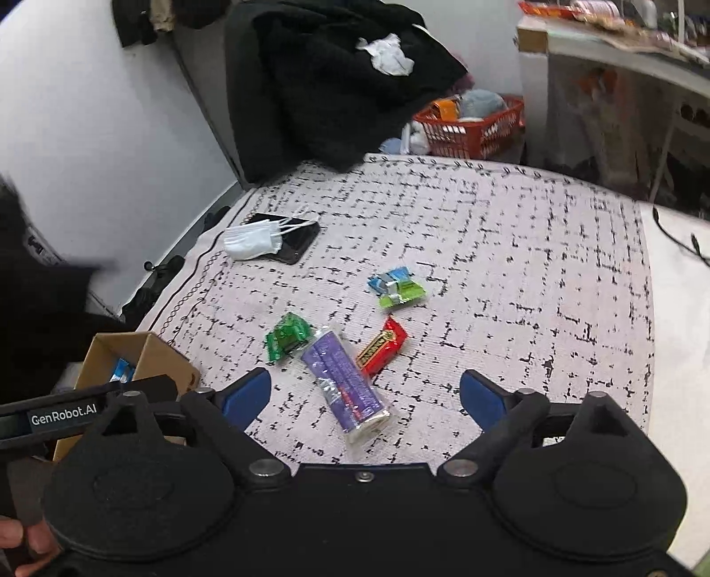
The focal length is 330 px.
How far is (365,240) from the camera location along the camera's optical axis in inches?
17.14

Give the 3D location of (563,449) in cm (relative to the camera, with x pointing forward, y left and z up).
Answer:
(5.5, -4.2, -3.3)

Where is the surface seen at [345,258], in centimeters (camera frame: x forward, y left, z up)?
(42.5, 2.4, 4.4)

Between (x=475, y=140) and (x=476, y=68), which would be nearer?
(x=475, y=140)

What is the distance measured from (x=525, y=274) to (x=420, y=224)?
0.519 ft

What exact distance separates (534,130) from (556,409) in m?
0.59

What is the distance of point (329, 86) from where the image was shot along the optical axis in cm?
50.3

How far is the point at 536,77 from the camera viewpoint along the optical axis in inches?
14.01

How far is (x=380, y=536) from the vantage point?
41 millimetres

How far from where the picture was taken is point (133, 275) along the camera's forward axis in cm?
121.6

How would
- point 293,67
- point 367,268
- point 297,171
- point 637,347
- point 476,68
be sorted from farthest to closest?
point 476,68
point 297,171
point 293,67
point 367,268
point 637,347

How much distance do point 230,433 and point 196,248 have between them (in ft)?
1.85

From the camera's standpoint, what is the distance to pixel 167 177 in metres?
1.26

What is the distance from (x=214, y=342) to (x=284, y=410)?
0.506 feet

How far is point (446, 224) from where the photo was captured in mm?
420

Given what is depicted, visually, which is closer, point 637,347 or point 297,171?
point 637,347

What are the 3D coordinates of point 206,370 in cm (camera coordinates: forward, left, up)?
(38.6, 20.6, -10.1)

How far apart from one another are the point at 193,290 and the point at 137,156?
1100mm

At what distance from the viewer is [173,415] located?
0.07 m

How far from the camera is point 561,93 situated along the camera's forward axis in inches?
22.98

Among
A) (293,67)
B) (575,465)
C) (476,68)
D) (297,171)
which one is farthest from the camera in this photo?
(476,68)

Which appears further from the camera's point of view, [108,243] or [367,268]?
[108,243]

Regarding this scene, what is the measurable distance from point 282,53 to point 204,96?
44.67 inches
